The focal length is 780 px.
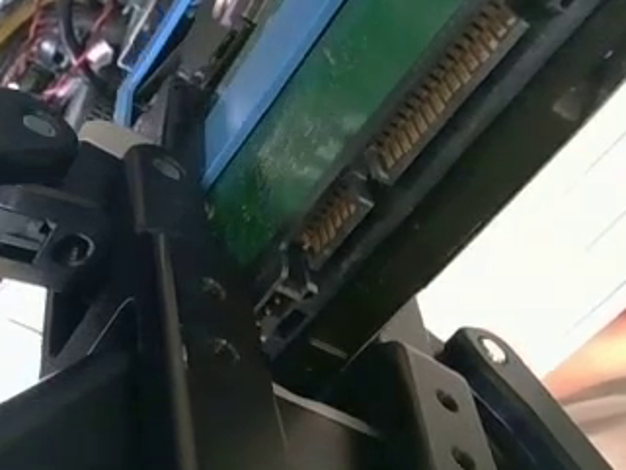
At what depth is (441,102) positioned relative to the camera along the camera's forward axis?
0.315 feet

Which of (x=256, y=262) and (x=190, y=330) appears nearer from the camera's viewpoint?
(x=190, y=330)

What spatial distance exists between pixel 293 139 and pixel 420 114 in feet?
0.081

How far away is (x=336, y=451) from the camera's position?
0.092 meters

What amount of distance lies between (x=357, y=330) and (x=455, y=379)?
1.5 cm

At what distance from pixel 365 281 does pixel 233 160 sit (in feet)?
0.118

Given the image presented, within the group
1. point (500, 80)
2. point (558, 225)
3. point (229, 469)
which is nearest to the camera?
point (229, 469)

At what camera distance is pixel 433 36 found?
0.315 feet

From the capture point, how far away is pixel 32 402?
74 millimetres

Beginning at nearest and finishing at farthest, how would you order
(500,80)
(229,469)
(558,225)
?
1. (229,469)
2. (500,80)
3. (558,225)

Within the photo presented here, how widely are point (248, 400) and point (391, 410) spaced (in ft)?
0.087

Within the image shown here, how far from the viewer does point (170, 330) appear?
3.23 inches

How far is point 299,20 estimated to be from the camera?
126 mm

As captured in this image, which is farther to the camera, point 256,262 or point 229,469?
point 256,262

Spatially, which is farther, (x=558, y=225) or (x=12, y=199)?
(x=558, y=225)

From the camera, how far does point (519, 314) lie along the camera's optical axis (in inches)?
19.98

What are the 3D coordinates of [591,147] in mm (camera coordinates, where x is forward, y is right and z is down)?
(438, 149, -48)

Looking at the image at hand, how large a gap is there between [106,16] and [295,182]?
8.55 inches

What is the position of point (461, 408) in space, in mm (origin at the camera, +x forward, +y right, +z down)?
(100, 18, 21)

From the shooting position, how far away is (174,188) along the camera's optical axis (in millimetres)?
111

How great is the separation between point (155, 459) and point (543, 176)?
40.3 centimetres

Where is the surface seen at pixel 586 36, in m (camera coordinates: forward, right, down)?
(0.088, 0.030, -0.022)

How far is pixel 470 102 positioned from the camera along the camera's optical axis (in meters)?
0.095
